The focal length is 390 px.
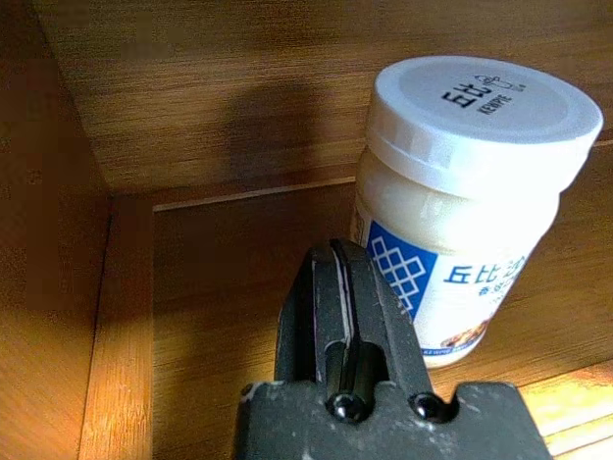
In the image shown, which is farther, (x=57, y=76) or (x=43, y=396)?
(x=57, y=76)

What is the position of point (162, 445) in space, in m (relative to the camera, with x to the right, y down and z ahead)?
(-0.048, 0.072, 0.126)

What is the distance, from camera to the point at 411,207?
0.325 ft

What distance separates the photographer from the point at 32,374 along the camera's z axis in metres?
0.10

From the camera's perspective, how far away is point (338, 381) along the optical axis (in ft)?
0.24

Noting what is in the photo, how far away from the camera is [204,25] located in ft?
0.55

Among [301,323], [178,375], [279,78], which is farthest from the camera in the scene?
[279,78]

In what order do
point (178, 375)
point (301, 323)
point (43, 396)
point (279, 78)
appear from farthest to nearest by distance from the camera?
point (279, 78), point (178, 375), point (43, 396), point (301, 323)

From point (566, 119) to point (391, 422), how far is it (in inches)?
3.11

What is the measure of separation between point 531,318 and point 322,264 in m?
0.13

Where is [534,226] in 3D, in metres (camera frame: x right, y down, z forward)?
(0.058, -0.001, 0.098)

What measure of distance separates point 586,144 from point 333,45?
133mm

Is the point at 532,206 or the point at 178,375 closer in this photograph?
the point at 532,206

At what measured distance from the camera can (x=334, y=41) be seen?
184mm

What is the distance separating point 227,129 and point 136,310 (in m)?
0.10

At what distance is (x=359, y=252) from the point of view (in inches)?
3.72

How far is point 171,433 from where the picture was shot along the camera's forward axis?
0.422ft

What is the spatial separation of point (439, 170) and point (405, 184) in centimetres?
1.2

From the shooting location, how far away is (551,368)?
0.485 feet

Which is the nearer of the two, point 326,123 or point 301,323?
point 301,323

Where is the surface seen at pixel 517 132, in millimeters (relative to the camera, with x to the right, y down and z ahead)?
(46, -21, 83)

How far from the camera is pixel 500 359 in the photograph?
0.15m

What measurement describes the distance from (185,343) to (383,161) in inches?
4.31
